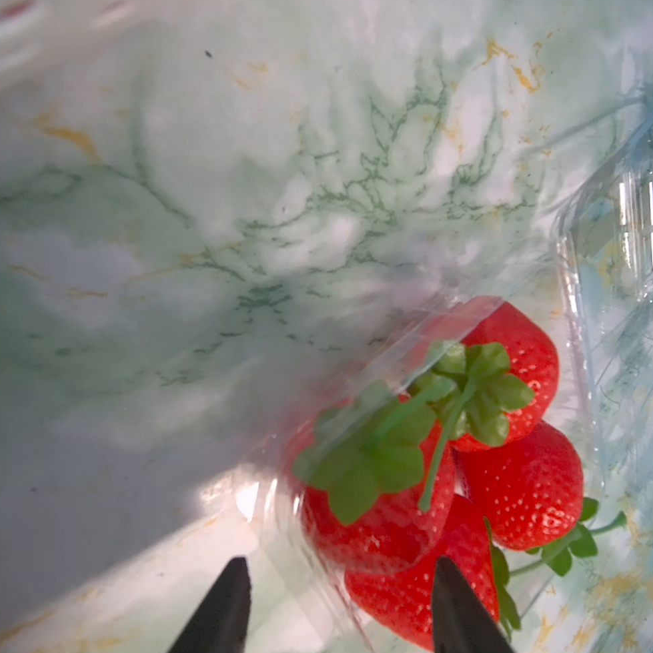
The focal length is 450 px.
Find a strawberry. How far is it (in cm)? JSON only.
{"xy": [521, 476], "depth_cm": 13.3}
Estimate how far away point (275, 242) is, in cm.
10.7
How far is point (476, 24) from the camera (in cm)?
13.0
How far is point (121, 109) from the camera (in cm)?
8.5
